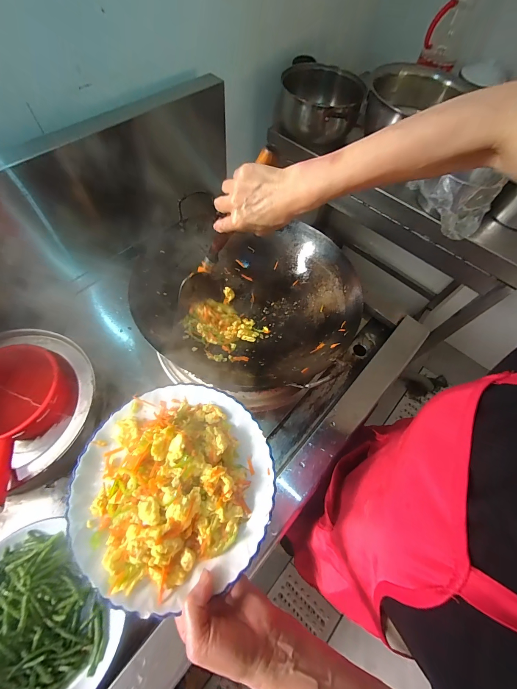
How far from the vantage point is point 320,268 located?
63.1 cm

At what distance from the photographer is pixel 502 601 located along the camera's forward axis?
160 millimetres

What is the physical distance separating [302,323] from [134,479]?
0.43 m

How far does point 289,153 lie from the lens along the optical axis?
84.9 centimetres

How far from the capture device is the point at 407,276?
4.868ft

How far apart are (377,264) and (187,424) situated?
1.47m

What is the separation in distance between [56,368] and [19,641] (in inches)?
16.74

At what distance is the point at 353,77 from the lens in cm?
78.4

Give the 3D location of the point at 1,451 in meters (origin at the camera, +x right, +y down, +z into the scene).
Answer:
(-0.419, 0.174, 0.461)

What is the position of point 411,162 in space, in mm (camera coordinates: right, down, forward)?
(168, -199, 309)

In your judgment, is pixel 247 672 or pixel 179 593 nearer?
pixel 247 672

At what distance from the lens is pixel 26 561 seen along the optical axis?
1.416 feet

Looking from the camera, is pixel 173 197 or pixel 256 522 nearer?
pixel 256 522

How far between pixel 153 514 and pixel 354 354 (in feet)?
1.83

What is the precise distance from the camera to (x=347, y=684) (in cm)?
27.0

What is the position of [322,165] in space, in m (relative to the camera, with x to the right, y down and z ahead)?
(0.077, -0.215, 0.339)

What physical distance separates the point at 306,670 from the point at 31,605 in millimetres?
400

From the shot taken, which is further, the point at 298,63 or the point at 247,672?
the point at 298,63

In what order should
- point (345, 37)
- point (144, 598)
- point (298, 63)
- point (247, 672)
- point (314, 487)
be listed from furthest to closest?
1. point (345, 37)
2. point (298, 63)
3. point (314, 487)
4. point (144, 598)
5. point (247, 672)

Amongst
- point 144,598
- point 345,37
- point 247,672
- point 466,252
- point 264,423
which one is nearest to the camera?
point 247,672

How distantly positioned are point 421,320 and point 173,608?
156.5 centimetres

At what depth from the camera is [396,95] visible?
30.04 inches

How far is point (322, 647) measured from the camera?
290mm
